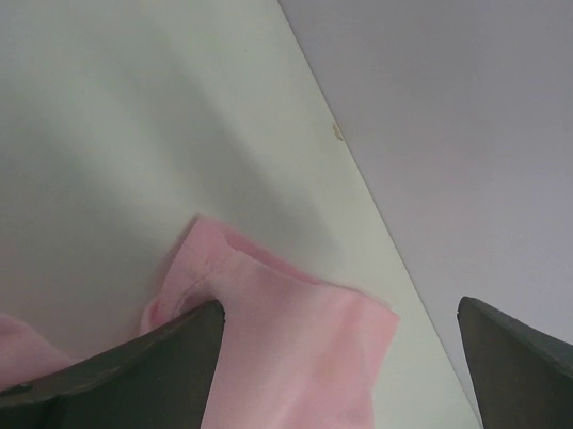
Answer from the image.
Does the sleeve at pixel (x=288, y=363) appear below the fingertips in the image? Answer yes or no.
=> yes
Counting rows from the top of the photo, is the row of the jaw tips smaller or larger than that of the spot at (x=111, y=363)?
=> smaller
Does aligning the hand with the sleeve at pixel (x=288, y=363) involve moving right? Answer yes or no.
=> no
